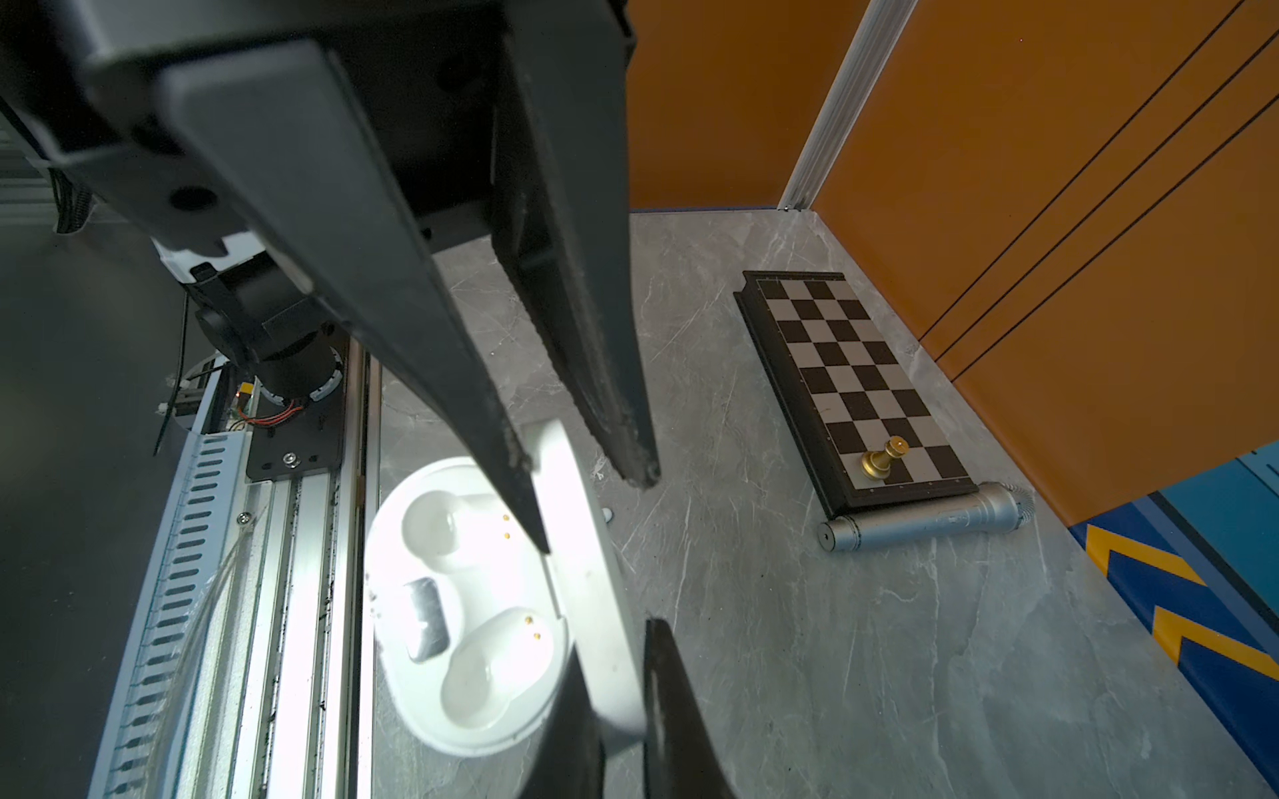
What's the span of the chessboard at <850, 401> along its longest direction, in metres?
0.310 metres.
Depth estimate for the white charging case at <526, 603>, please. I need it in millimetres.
96 millimetres.
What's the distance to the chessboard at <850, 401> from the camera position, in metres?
0.504 metres.
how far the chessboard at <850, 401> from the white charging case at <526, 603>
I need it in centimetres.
49.2 centimetres.
